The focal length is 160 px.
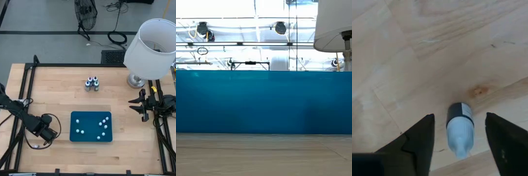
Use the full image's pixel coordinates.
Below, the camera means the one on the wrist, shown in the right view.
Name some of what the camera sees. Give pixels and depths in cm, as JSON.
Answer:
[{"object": "bottle", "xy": [459, 121], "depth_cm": 9.7}]

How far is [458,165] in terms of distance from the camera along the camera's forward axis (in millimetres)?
140

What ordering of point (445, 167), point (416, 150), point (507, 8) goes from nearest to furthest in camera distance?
point (416, 150) → point (507, 8) → point (445, 167)

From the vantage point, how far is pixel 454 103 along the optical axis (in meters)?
0.12

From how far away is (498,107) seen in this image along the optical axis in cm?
12.0

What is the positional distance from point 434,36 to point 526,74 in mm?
70

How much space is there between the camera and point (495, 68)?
0.366 ft

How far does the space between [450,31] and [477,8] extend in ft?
0.07

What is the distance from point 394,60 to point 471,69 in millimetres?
56

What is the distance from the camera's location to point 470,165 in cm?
13.9

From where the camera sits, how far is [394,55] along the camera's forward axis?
0.11 m

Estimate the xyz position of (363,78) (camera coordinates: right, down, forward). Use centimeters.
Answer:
(-5.8, -0.7, 12.1)

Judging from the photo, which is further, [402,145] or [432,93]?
[432,93]

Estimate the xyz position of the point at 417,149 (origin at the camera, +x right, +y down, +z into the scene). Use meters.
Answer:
(-0.009, 0.025, 0.064)

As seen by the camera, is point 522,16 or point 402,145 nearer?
point 402,145

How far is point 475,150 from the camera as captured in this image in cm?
13.3

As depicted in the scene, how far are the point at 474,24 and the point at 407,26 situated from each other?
44mm

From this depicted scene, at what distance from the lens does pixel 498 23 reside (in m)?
0.10
